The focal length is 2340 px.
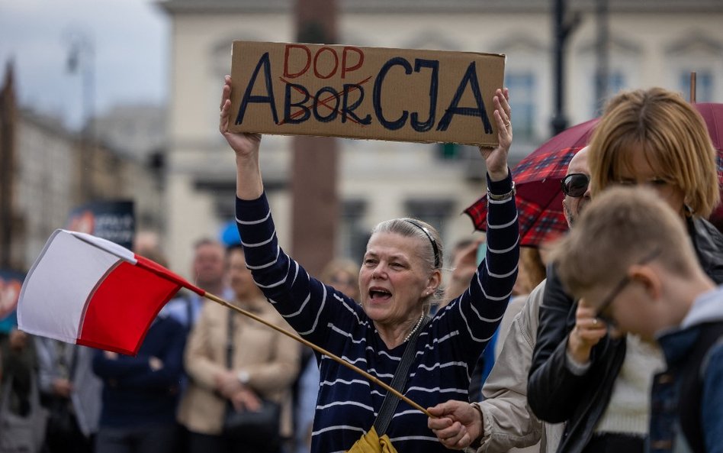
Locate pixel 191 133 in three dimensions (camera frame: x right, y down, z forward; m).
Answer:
(-5.13, -2.80, 70.25)

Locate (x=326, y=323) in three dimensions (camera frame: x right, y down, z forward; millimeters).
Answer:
(-116, 315, 7609)

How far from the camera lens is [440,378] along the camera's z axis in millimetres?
7293

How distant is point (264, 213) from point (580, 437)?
5.95ft

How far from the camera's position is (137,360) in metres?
14.3

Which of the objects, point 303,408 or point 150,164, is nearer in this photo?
point 303,408

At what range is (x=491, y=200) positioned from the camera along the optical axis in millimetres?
7016

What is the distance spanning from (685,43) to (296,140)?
128ft

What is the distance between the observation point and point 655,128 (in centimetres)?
596

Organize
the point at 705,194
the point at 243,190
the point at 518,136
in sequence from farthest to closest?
the point at 518,136, the point at 243,190, the point at 705,194

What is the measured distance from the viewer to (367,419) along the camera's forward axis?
7.17m

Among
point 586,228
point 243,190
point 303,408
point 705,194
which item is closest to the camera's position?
point 586,228

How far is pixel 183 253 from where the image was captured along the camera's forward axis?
71375 millimetres

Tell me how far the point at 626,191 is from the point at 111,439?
9495 mm

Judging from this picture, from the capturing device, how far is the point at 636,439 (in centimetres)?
575

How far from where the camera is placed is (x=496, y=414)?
7.09 m

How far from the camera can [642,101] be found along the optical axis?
20.1 ft

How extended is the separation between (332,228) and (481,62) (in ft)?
82.6

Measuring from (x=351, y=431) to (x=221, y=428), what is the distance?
284 inches

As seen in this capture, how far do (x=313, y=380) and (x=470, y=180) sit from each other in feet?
180

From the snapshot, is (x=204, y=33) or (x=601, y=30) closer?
(x=601, y=30)

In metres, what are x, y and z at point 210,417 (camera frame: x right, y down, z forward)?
(-0.93, 1.17, 14.33)

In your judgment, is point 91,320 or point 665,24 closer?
point 91,320
